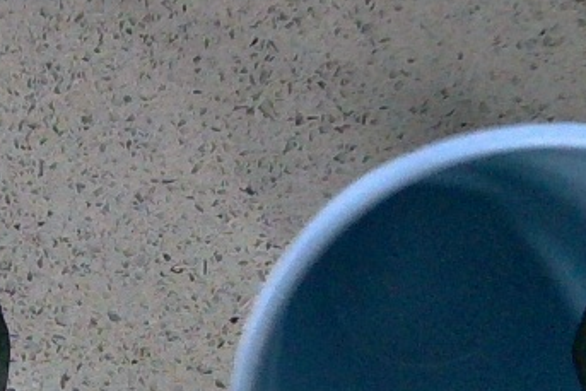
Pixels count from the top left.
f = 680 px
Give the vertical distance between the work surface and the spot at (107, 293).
Roughly 0 millimeters.

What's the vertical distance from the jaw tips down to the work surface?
Roughly 90 millimeters.

